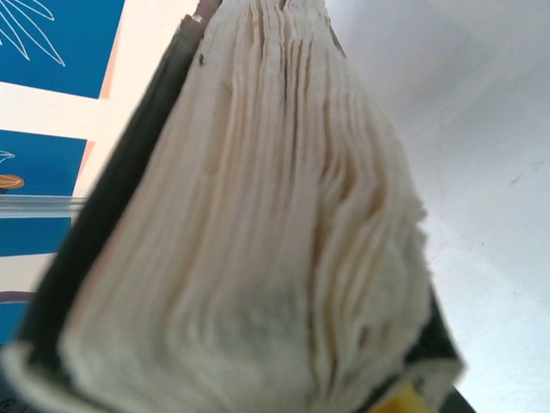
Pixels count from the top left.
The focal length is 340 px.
Checking: how far is point column 386, row 113 from my camera right now in millimeters? Answer in a sentence. -> I'd estimate 285 mm.
depth from camera for point column 436, row 165
[millimeters] Tell me briefly. -> Depth: 250 mm.
So how far is point column 424, row 165 from point column 436, row 165 in millimeters? Answer in a sentence. -> The distance is about 9 mm.
Identify whichever of point column 527, row 323 and point column 424, row 165 lies farther from the camera. Answer in a sentence. -> Point column 424, row 165 is deeper.
Point column 124, row 27 vs point column 504, row 393: is the first one farther from the camera? -> yep
What distance separates point column 461, row 248 from the camera in millimeters? Answer in a sentence. -> Point column 461, row 248 sits about 236 mm away.
